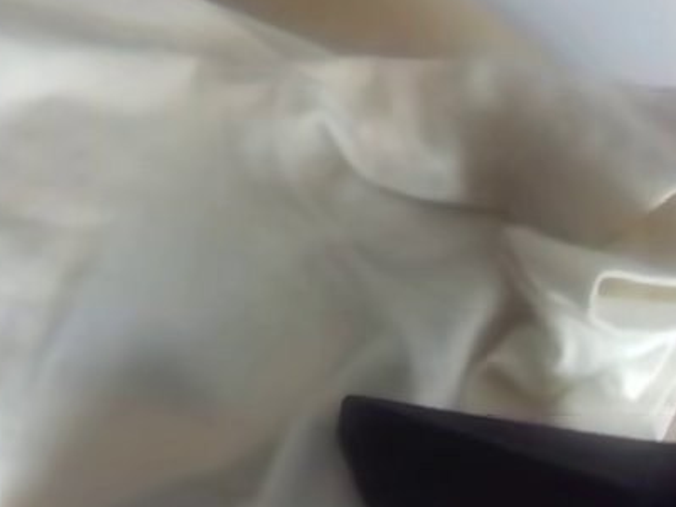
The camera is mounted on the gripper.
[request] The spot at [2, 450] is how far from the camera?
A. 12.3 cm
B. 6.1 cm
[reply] A
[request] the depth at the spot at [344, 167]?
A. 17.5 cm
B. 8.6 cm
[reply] A
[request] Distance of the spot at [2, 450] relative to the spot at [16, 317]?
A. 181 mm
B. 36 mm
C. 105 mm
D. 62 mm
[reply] B
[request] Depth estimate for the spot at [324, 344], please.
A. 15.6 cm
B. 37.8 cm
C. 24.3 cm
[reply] A
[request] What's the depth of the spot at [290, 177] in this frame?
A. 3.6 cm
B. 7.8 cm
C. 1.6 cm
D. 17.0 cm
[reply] D
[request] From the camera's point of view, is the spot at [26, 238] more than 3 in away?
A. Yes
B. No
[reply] A
